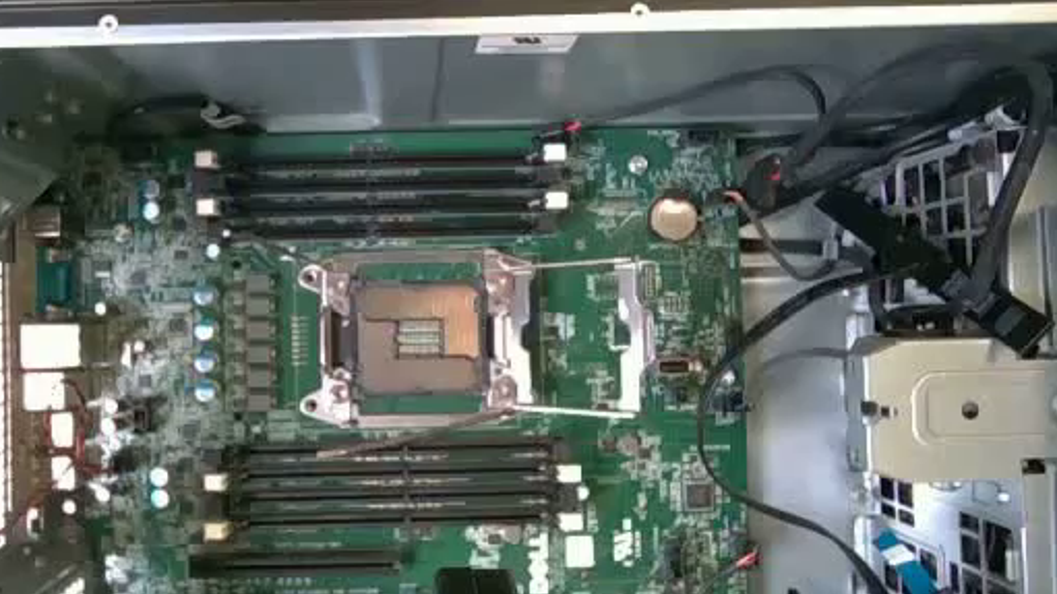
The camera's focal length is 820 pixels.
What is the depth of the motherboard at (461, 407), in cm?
35.1
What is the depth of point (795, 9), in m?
0.21
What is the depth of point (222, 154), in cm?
35.1
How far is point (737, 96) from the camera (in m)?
0.31
